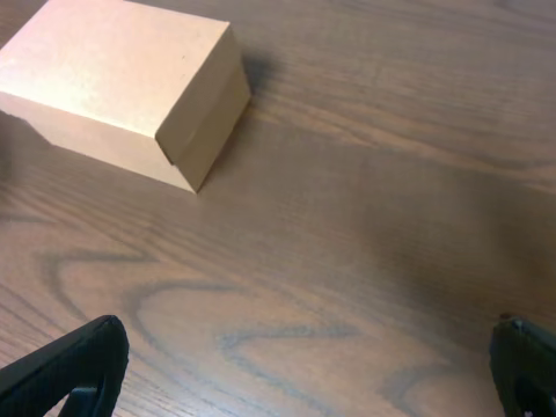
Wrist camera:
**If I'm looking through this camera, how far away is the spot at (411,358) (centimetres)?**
29.2 cm

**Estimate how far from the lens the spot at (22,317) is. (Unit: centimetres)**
35.4 cm

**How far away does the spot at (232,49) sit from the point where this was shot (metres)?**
0.345 m

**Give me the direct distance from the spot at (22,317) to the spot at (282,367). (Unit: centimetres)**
24.1 cm

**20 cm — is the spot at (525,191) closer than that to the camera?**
no

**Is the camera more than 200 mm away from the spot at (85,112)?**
yes

